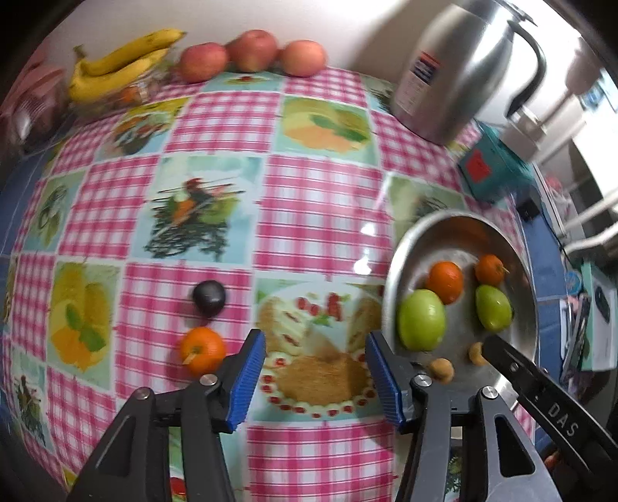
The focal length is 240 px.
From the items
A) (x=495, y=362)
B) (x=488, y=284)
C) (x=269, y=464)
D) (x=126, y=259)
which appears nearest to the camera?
(x=495, y=362)

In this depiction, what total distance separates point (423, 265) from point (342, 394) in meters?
0.137

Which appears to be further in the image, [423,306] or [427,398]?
[423,306]

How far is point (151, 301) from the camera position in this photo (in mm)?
162

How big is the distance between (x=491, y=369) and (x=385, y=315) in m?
0.174

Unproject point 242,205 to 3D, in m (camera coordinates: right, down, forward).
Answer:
(-0.062, -0.059, 0.197)

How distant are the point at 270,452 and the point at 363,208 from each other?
22.9cm

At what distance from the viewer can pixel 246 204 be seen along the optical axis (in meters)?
0.198

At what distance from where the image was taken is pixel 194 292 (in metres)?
0.153

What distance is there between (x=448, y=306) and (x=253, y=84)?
0.372 metres

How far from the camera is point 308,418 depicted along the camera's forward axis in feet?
0.523

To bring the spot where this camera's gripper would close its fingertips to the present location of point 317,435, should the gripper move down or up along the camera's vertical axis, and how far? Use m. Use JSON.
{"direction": "down", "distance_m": 0.094}

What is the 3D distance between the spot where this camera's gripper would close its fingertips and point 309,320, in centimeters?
5.1

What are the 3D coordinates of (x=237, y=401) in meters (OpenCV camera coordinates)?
(-0.026, 0.045, 0.072)

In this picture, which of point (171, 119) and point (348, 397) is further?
point (171, 119)

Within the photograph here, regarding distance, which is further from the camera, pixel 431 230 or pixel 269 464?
pixel 431 230

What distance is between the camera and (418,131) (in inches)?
10.56

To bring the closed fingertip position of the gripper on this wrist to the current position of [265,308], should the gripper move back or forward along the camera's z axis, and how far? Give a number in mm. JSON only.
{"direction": "forward", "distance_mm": 48}

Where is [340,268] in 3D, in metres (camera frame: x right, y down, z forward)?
(0.023, -0.003, 0.197)

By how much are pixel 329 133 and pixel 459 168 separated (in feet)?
0.640

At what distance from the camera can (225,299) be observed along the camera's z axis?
0.162m

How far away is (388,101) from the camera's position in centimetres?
28.9

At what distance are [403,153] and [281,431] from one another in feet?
1.037

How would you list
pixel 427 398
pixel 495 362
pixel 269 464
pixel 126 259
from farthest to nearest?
pixel 126 259 → pixel 269 464 → pixel 495 362 → pixel 427 398

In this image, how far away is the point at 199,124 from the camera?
0.214 m

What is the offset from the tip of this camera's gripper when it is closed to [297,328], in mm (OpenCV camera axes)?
(-12, 9, 48)

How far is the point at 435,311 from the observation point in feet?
0.537
